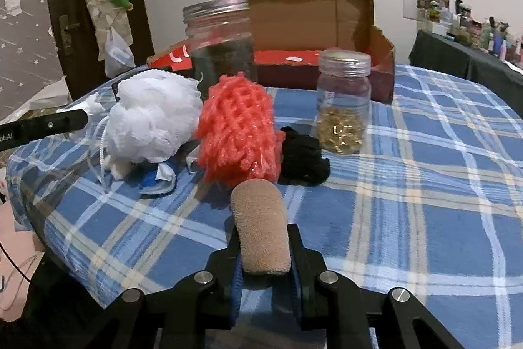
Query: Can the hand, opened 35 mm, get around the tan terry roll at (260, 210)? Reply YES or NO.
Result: YES
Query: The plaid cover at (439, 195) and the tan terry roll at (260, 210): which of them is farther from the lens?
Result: the plaid cover
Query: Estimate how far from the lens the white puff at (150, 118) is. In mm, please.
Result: approx. 150 mm
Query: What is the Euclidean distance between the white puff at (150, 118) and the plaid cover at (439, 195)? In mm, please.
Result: approx. 213 mm
